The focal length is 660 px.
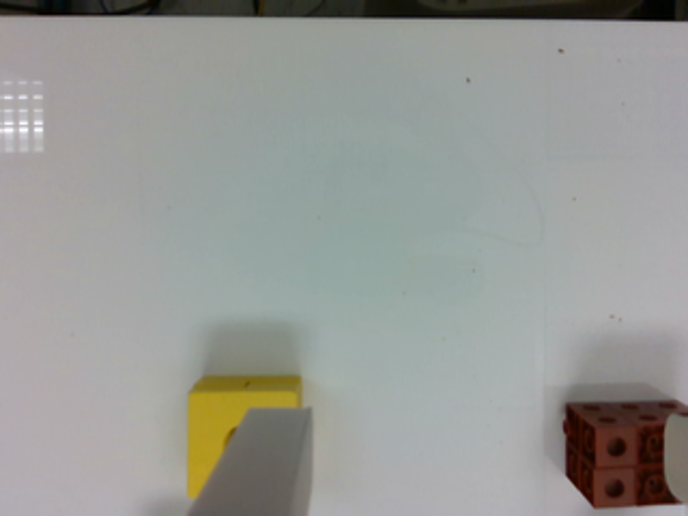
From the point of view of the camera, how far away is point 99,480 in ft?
1.099

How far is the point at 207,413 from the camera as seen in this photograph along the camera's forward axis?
302 millimetres

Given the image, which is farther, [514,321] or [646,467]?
[514,321]

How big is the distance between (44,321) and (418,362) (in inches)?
7.39

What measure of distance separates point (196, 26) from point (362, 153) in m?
0.101

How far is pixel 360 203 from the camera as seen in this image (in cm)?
32.8

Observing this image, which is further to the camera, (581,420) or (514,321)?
(514,321)

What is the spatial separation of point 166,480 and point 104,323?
85 mm

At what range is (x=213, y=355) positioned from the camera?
13.05 inches

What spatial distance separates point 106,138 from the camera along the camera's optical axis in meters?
0.326

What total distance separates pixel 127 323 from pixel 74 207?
0.207 feet

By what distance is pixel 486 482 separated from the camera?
1.099 feet

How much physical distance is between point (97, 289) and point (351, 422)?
14.3 cm

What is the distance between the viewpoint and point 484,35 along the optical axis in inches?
12.76

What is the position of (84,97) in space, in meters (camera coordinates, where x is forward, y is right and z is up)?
(0.325, -0.128, 0.078)

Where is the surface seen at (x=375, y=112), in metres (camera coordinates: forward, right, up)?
(0.325, 0.014, 0.071)

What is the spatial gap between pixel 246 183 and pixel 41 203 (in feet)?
0.331

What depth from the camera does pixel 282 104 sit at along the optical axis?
0.325 meters

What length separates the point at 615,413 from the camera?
31.2 cm

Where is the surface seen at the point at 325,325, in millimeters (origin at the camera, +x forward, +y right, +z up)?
(331, -10, -35)

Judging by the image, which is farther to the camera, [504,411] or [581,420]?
[504,411]
